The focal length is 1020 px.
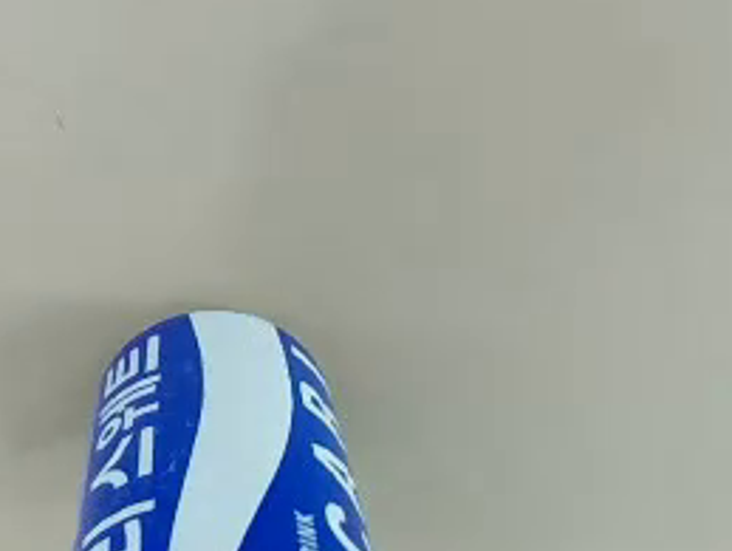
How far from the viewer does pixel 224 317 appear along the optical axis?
20.9cm

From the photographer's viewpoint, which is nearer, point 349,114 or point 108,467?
point 108,467

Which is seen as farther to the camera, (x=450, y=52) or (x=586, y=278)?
(x=586, y=278)

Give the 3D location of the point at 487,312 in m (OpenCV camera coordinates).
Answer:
(0.027, 0.008, 0.227)

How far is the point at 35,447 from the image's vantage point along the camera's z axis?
221 mm

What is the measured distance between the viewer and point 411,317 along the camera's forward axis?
224 millimetres

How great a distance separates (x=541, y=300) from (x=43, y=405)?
0.373 feet

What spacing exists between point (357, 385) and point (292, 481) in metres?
0.07

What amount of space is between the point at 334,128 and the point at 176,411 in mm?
68

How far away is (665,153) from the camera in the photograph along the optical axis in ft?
0.72

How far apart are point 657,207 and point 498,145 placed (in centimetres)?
4.1

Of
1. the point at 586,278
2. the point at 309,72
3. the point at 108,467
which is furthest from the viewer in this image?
the point at 586,278

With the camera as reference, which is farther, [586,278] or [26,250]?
[586,278]

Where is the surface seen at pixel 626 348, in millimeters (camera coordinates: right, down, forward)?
(62, 17, 236)

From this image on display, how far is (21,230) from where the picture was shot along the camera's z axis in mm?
202

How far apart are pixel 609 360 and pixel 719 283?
0.03 m

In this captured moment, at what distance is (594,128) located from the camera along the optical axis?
0.21 m

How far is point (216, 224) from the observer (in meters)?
0.21

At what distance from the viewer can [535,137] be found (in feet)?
0.70

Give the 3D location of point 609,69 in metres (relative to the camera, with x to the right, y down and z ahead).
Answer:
(0.052, -0.044, 0.211)

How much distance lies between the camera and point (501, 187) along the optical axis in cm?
21.6

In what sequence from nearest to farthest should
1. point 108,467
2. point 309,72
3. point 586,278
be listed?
point 108,467
point 309,72
point 586,278
